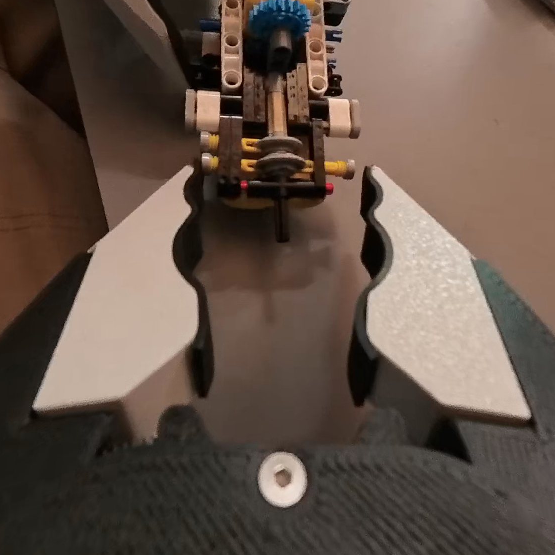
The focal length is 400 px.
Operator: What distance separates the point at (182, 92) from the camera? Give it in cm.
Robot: 17.3 cm
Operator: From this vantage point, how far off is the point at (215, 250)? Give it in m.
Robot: 0.162 m
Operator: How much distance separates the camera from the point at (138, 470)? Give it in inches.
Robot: 2.2 in
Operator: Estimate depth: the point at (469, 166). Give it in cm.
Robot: 18.7 cm
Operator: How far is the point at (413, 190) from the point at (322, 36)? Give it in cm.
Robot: 8.0 cm
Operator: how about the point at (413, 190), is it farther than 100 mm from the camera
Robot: yes
